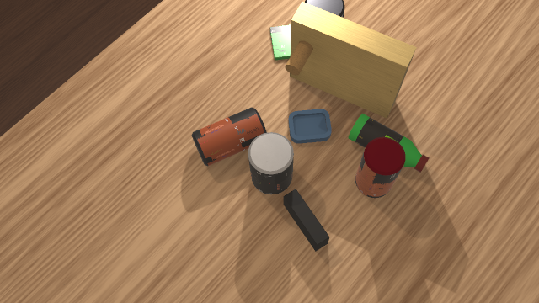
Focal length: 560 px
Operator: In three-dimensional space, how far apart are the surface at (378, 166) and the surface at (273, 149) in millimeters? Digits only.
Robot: 169
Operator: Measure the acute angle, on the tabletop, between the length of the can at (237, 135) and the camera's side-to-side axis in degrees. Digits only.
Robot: 25
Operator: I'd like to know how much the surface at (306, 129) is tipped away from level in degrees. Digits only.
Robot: 0
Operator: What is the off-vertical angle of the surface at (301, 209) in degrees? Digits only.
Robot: 89
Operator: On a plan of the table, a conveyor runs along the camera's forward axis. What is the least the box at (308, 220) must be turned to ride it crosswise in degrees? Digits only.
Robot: 57
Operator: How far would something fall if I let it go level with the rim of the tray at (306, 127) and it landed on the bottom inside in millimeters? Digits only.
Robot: 8
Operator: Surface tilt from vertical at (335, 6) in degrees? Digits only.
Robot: 90
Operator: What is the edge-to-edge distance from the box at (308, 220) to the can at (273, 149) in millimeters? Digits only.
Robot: 19
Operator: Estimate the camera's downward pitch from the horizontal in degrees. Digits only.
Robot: 67
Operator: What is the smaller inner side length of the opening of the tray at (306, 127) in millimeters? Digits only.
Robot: 44
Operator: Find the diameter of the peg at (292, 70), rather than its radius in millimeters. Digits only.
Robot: 28
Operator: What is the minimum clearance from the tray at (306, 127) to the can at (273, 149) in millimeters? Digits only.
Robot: 40
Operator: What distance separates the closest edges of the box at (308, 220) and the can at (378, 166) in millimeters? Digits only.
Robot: 101
